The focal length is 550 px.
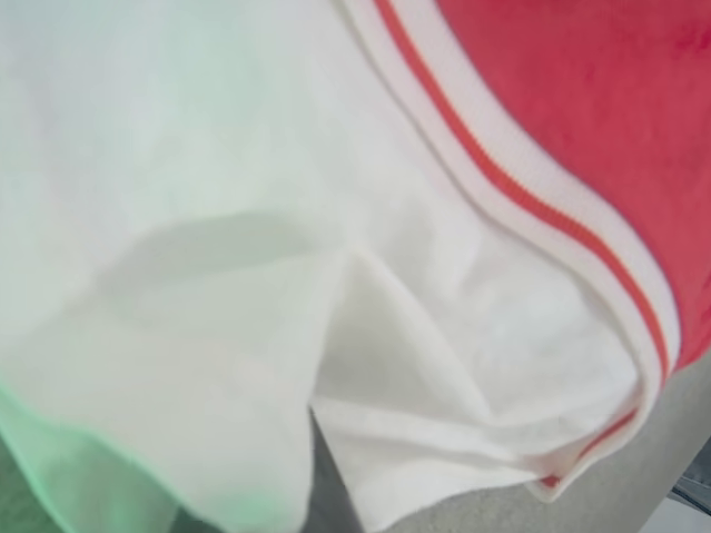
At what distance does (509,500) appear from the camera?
0.149 m

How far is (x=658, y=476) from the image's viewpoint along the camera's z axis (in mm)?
226

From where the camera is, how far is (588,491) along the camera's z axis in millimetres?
179

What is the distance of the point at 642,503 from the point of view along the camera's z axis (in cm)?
22.2
